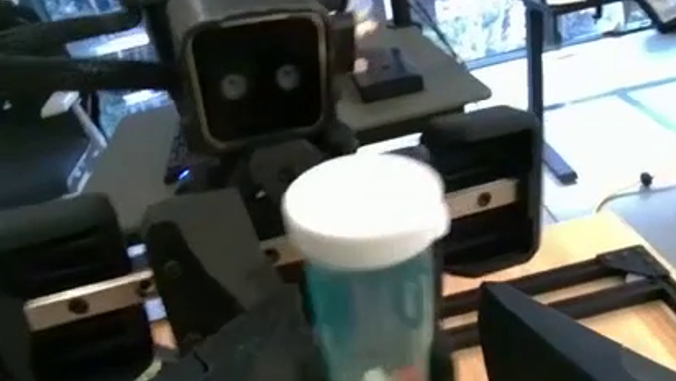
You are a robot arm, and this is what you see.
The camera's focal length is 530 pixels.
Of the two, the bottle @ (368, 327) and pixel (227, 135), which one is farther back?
Pixel (227, 135)

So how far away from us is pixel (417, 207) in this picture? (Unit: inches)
3.3 in

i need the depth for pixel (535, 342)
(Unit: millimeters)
78 mm

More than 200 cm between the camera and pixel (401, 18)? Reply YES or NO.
NO

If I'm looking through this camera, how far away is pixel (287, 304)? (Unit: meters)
0.093 m

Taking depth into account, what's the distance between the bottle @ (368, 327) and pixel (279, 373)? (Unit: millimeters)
17 mm

